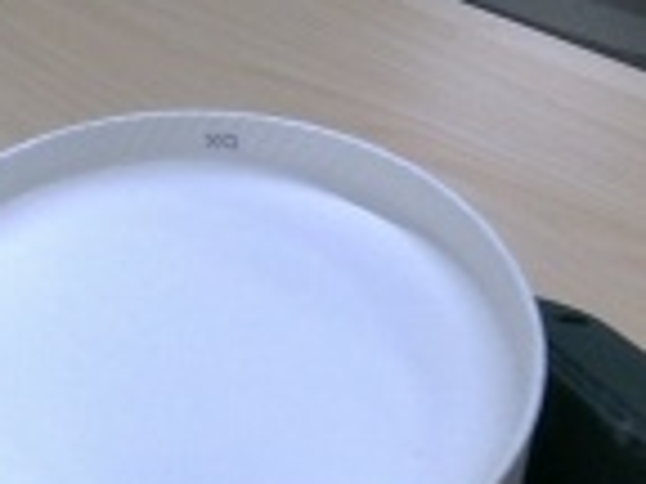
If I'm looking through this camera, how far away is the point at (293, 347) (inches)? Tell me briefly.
The point at (293, 347) lies at roughly 3.2 in from the camera.
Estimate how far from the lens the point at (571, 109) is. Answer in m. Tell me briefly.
Relative to the camera, the point at (571, 109) sits at a depth of 0.445 m.
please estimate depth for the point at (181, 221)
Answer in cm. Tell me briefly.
Measured from the camera, the point at (181, 221) is 9.0 cm away.
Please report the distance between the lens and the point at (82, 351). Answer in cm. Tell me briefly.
Seen from the camera, the point at (82, 351) lies at a depth of 7.9 cm.
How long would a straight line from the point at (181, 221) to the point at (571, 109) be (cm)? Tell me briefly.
The 3D distance between the point at (181, 221) and the point at (571, 109) comes to 37.6 cm.
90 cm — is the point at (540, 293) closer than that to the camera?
Yes.
